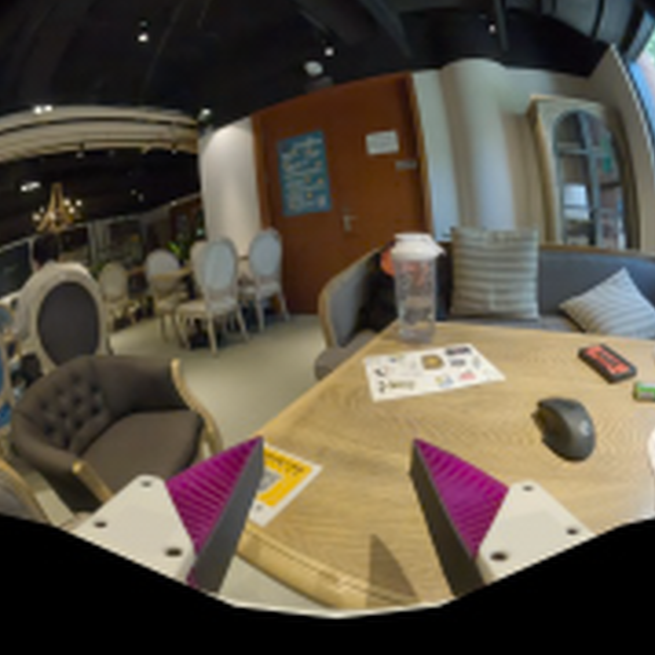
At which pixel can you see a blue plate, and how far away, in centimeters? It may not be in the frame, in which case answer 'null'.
null
Measure how far the spot at pixel 466,246 and the spot at pixel 254,316 are from each other.
That's roughly 272.1 centimeters.
please estimate depth for the printed paper sheet at pixel 433,371
It may not be in the frame, in which case answer 'null'.
Approximately 53.3 centimeters.
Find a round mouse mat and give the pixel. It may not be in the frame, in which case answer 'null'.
null
Give a pixel on the mouse, and its distance along the optical axis in centimeters. It may not be in the frame, in which case answer 'null'.
569,426, 27.6 centimeters
